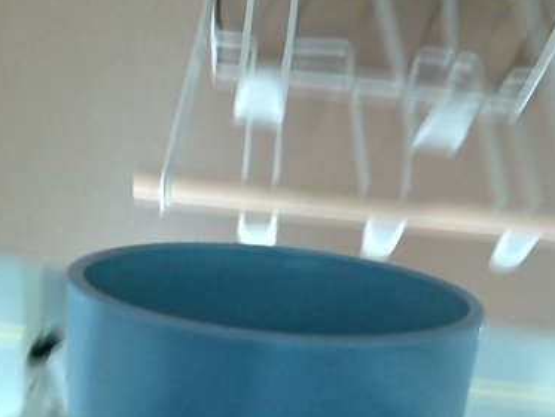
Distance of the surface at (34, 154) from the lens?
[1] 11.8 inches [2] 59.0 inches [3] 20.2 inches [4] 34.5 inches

3

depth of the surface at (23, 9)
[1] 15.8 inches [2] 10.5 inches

1

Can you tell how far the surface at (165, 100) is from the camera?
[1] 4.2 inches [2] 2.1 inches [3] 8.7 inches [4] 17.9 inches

4

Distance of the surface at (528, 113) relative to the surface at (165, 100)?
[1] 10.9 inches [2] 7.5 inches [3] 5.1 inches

1

